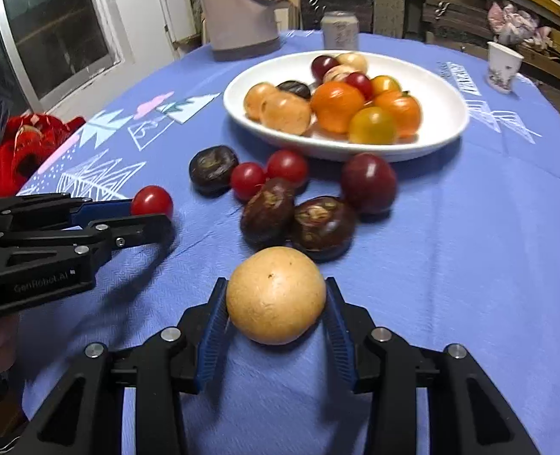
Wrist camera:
the spot at pixel column 172, row 252 distance from viewpoint (cm)	16.9
depth at the spot at pixel column 114, row 272 (cm)	16.3
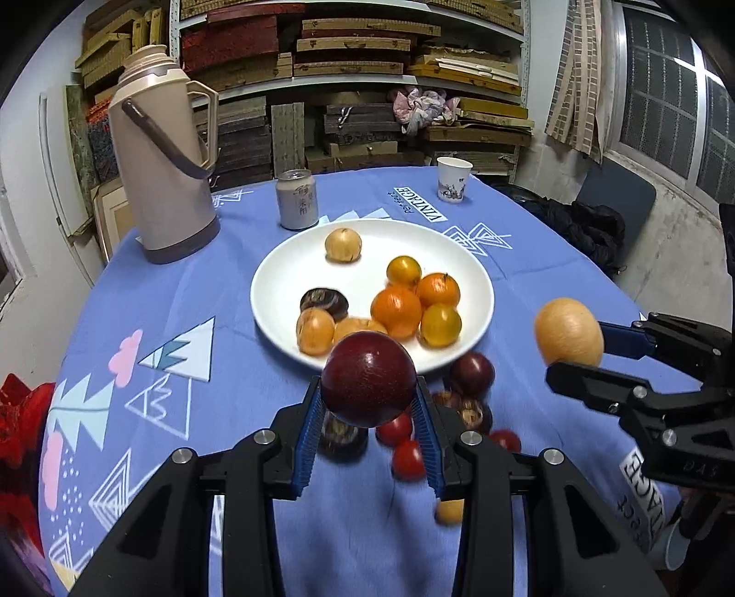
the spot at pixel column 464, row 265 distance from viewpoint (cm)	32.8
depth at the spot at pixel column 427, row 329 (cm)	24.7
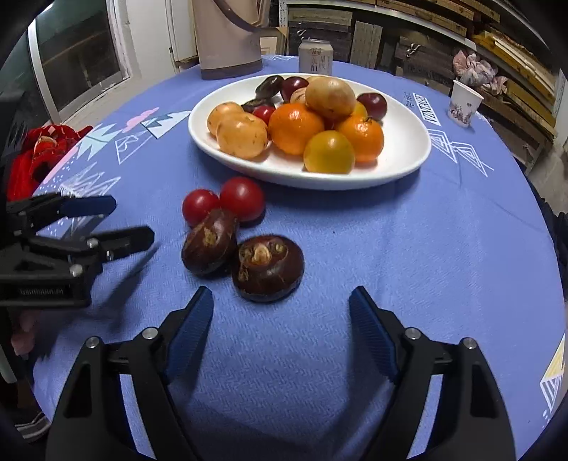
the spot at pixel column 349, row 184 distance from viewpoint (cm)	13.4
depth at the spot at pixel column 274, row 152 (cm)	18.8
